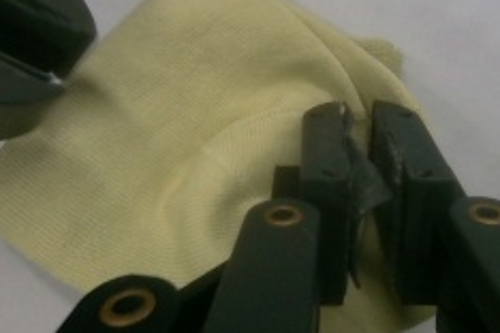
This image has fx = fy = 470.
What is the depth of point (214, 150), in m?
0.100
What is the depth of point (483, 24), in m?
0.141
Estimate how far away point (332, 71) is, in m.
0.099
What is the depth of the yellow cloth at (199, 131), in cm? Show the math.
Physical size ~ 7.9 cm
Edges: (53, 273), (317, 18)
Apparent size = sqrt((317 - 53)**2 + (273 - 18)**2) = 367 px
Distance from the camera = focal length * physical size / apparent size = 470 * 7.9 / 367 = 10.1 cm
